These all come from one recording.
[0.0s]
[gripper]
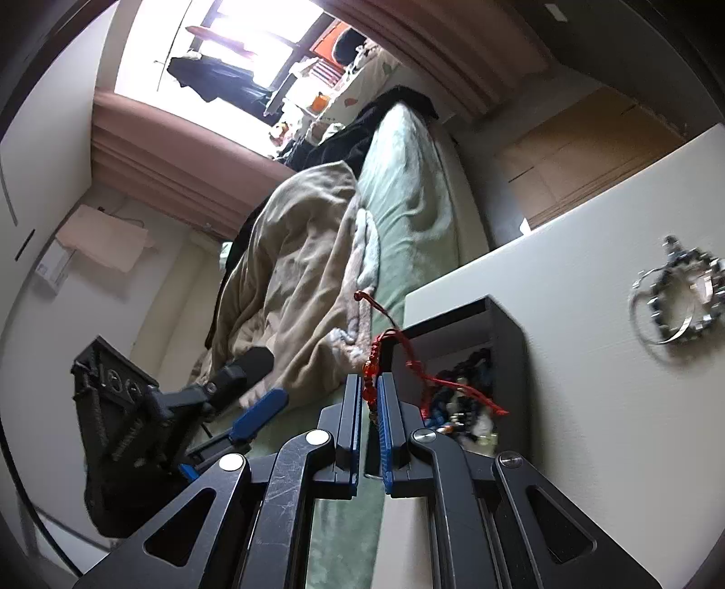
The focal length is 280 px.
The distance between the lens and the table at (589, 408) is one hundred twenty-three millimetres.
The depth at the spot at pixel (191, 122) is one thousand two hundred thirty-seven millimetres.
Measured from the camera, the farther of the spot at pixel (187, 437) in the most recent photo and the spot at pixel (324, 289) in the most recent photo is the spot at pixel (324, 289) in the most recent photo.
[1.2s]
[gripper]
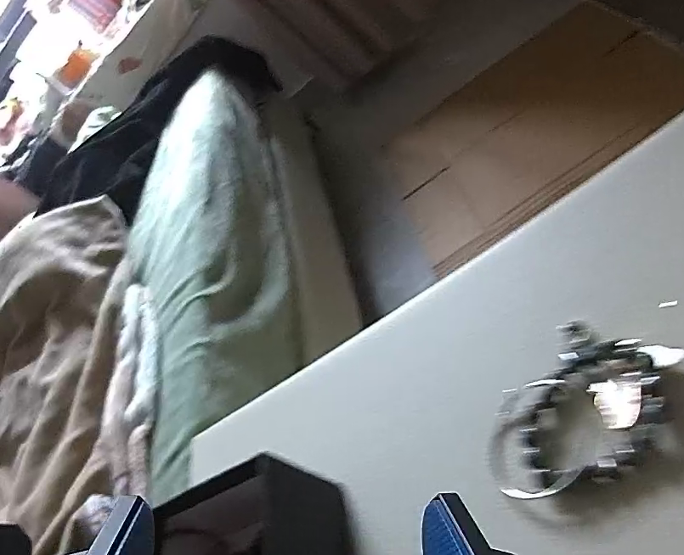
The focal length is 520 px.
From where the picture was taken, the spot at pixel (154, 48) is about one thousand four hundred thirty millimetres away.
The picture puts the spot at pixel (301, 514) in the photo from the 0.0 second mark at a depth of forty-nine millimetres.
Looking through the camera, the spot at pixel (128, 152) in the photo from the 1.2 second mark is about one thousand seven millimetres away.
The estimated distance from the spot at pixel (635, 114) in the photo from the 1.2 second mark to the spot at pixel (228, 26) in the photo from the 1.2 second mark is one thousand one hundred twenty-seven millimetres.
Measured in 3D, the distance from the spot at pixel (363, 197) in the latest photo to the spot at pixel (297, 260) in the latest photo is four hundred eighty-five millimetres.
